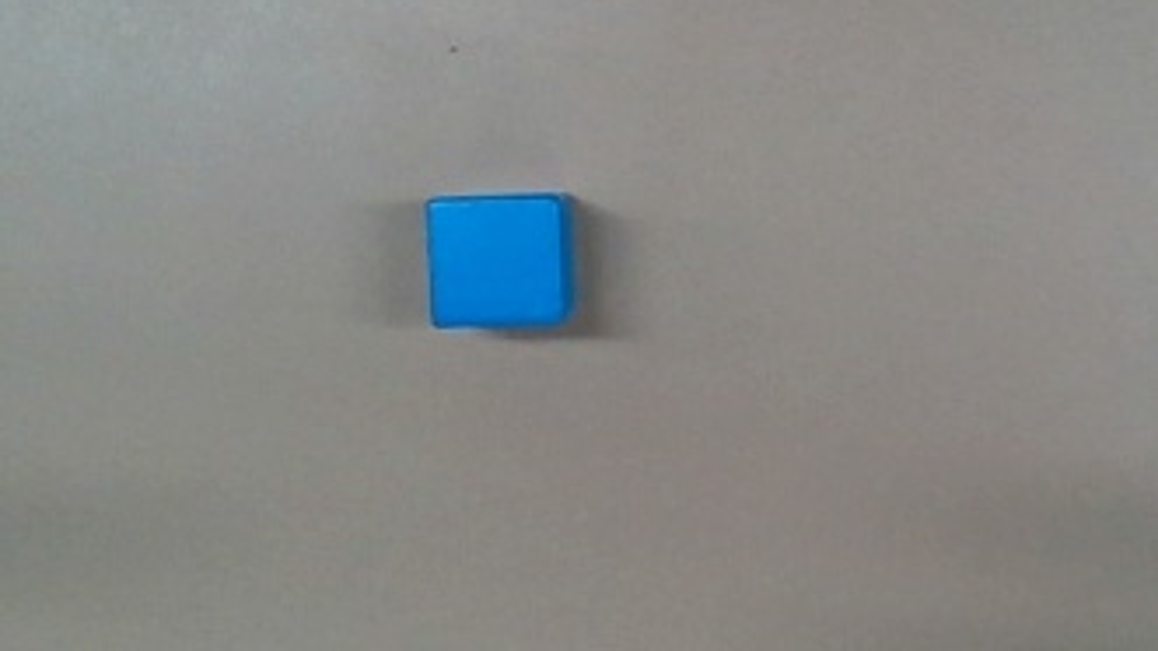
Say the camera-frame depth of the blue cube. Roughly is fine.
507 millimeters.
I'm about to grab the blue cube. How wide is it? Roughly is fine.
54 millimeters.
